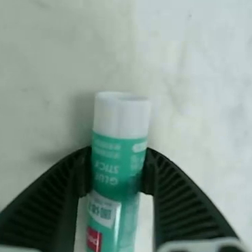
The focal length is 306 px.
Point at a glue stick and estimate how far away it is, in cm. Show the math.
Location: (122, 124)
Opposite edges: (92, 185), (139, 189)
Apparent span = √((139 - 92)² + (189 - 185)²) = 47 px
Physical span ≈ 2.0 cm
Depth = focal length · physical span / apparent span = 306 · 2.0 / 47 = 13.0 cm
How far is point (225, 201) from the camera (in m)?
0.15
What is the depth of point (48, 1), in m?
0.12
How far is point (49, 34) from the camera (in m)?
0.12
